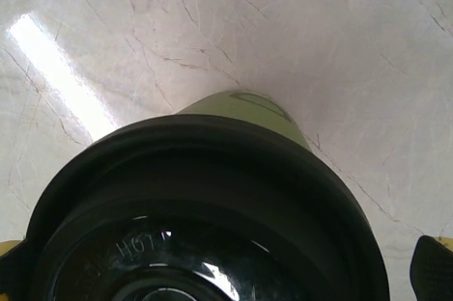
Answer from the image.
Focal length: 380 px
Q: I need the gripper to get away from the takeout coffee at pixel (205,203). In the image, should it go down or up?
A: down
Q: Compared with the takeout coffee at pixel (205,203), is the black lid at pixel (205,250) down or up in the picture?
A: down
